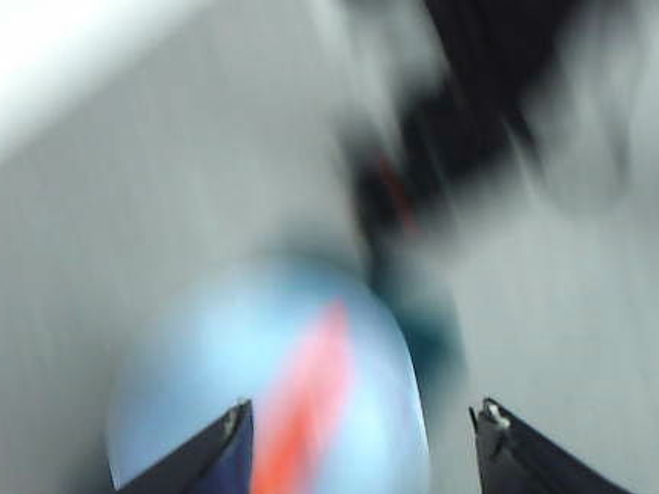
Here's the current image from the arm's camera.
<question>what's the side-to-side gap from the fingers to the carrot at column 301, row 428
Roughly is fine.</question>
<answer>Left: 4 centimetres.</answer>
<question>What is the forward (approach-axis) distance from the jaw tips to the carrot at column 301, row 428? Roughly is fine.</question>
<answer>Approximately 29 centimetres.</answer>
